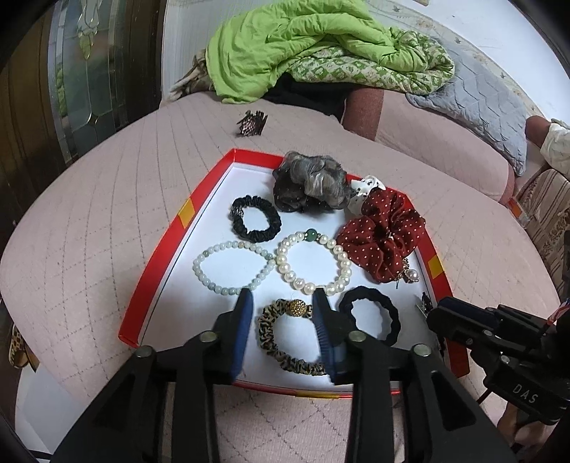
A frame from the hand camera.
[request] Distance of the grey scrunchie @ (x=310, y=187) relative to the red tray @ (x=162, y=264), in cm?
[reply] 14 cm
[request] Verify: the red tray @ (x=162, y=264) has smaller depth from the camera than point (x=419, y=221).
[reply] yep
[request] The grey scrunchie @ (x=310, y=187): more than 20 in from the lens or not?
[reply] nope
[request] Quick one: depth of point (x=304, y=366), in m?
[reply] 0.13 m
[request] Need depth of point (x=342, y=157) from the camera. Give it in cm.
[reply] 40 cm
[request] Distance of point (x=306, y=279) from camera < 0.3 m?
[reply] yep
